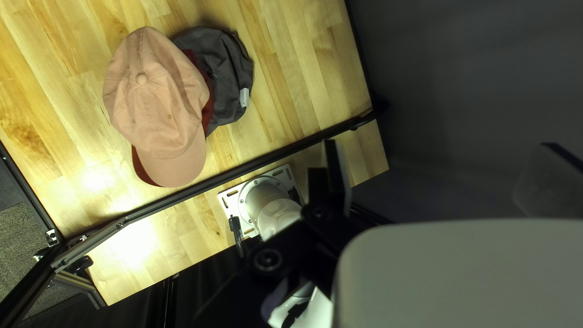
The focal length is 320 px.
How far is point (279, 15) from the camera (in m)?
0.698
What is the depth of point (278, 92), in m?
0.728
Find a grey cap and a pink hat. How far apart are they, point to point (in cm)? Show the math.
Grey cap: at (215, 45), depth: about 61.4 cm
Pink hat: at (155, 86), depth: about 52.0 cm
Offset across the image: about 12.8 cm
Depth offset = 61.4 - 52.0 = 9.4 cm
Total distance = sqrt(offset across the image^2 + depth offset^2) = sqrt(12.8^2 + 9.4^2) = 15.9 cm
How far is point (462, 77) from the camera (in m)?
0.551
